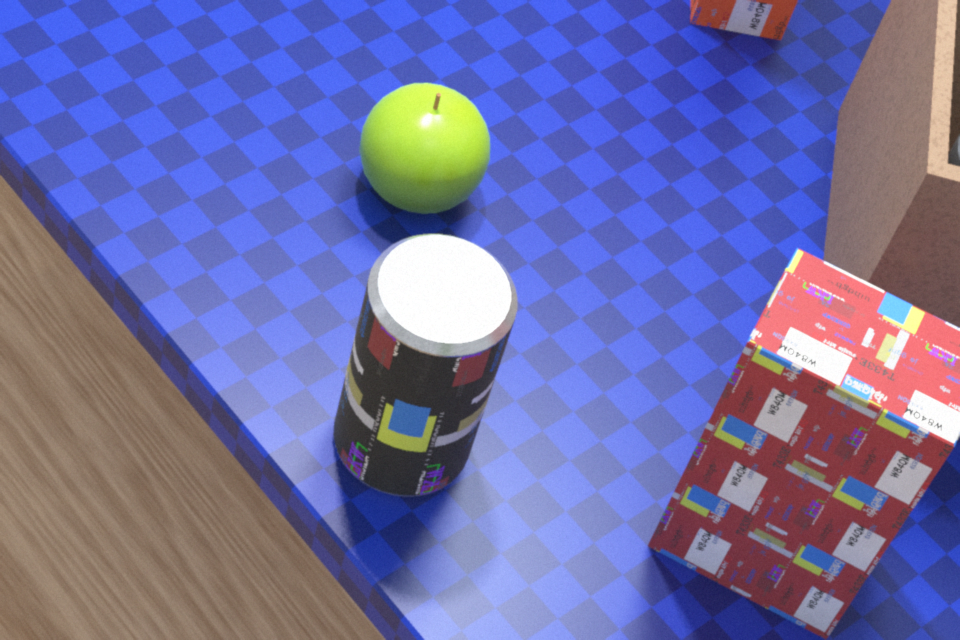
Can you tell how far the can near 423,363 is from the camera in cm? approximately 91 cm
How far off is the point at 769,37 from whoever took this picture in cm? approximately 123 cm
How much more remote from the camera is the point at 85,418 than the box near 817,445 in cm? approximately 88 cm
